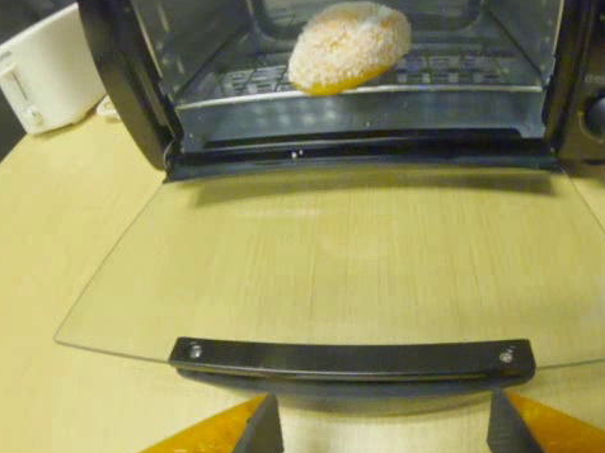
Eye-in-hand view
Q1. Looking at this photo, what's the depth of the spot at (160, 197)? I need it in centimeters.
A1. It's 30.7 cm away.

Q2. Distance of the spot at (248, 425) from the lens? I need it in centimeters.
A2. Roughly 11.8 cm from the viewpoint.

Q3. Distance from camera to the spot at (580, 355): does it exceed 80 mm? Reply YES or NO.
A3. YES

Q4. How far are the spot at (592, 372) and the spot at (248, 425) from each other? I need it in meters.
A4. It's about 0.160 m.

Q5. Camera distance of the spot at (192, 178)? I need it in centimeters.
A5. Depth: 28.4 cm.

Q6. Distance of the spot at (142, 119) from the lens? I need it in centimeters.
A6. 25.7 cm from the camera.

